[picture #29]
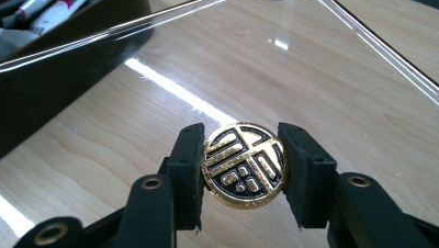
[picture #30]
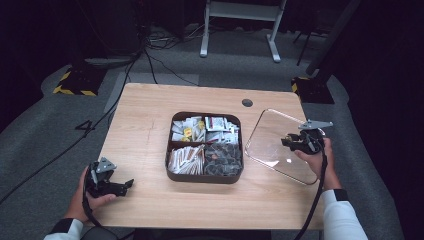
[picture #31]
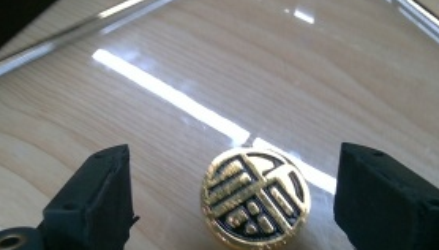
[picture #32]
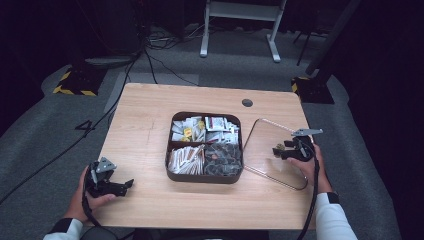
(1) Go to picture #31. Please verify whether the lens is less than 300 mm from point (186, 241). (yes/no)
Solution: yes
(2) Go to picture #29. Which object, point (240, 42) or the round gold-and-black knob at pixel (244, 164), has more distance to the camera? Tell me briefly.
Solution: Point (240, 42), by depth.
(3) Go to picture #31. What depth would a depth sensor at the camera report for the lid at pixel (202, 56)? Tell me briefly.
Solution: Around 168 mm.
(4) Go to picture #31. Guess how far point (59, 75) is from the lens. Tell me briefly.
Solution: Maybe 164 mm.
